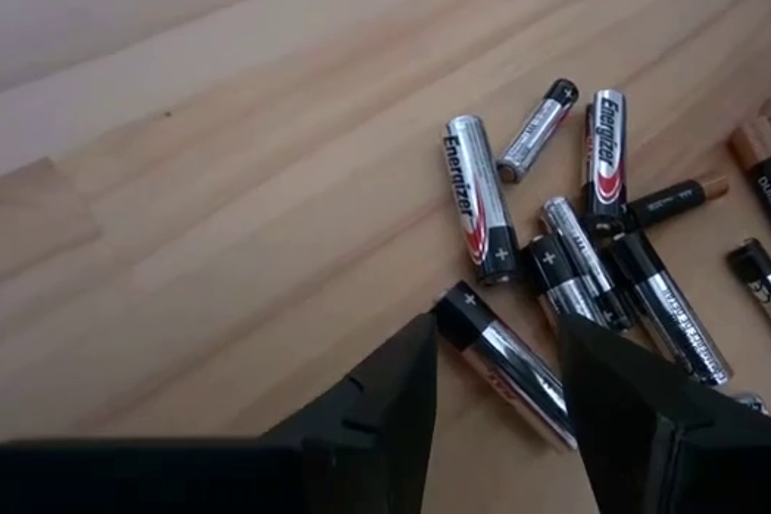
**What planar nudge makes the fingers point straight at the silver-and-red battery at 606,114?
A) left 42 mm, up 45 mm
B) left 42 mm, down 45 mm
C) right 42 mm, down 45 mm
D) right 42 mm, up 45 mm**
D)

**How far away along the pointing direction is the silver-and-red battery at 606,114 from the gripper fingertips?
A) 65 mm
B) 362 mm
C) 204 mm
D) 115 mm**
A)

